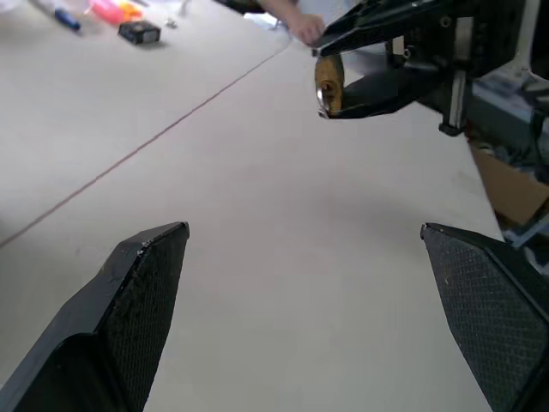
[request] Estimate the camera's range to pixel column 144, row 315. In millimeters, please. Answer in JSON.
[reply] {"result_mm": 70}
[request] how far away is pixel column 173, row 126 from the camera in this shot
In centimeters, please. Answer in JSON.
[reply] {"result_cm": 31.8}
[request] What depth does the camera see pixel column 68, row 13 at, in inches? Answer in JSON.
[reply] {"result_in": 15.5}
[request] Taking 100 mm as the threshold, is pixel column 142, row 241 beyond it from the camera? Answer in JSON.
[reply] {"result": false}
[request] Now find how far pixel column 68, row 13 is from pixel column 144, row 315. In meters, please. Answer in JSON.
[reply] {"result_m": 0.467}
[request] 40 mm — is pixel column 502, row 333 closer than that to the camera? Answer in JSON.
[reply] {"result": false}
